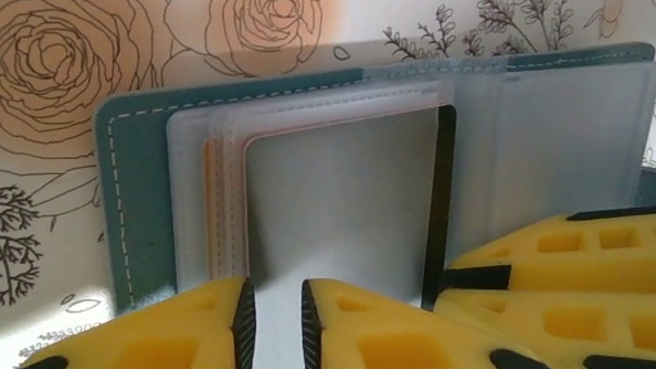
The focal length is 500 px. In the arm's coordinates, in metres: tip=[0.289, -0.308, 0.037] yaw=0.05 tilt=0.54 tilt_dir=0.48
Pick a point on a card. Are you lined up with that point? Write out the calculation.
Card: at (342, 194)
Where the gripper would land: (254, 274)
Gap right in the picture ≈ 0.021 m
Gap up in the picture ≈ 0.014 m
Picture right, in the arm's axes = (cos(yaw), sin(yaw)) = (cos(0.05), sin(0.05)) = (0.999, 0.050)
Picture up, in the arm's axes = (-sin(yaw), cos(yaw)) = (-0.050, 0.999)
Move = gap right * picture right + gap up * picture up = 0.021 * (0.999, 0.050) + 0.014 * (-0.050, 0.999) = (0.020, 0.015) m
Goal = tip + move = (0.289, -0.308) + (0.020, 0.015) = (0.309, -0.293) m
Distance to move = sqrt(0.020^2 + 0.015^2) = 0.025 m
Lined up (within 0.02 m)? 0.025 >= 0.02, so no
